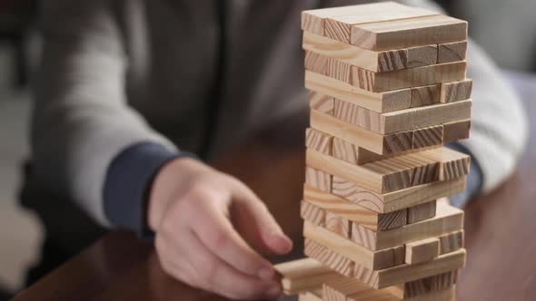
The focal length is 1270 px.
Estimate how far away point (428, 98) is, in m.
0.660
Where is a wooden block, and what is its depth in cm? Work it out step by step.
Position in the image: (395, 196)
Opposite edges: (333, 194), (464, 189)
Size in pixels = sqrt((464 - 333)**2 + (194 - 189)**2) = 131 px
True size ~ 6.9 cm
Distance from the camera = focal length * true size / size in pixels = 1270 * 6.9 / 131 = 66.9 cm
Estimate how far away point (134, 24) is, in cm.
104.0
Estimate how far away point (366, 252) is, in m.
0.670
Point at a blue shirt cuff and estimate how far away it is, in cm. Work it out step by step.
Position in the image: (134, 184)
Opposite edges: (117, 227), (151, 142)
Size in pixels = sqrt((151 - 117)**2 + (227 - 142)**2) = 92 px
True size ~ 5.9 cm
Distance from the camera = focal length * true size / size in pixels = 1270 * 5.9 / 92 = 81.4 cm
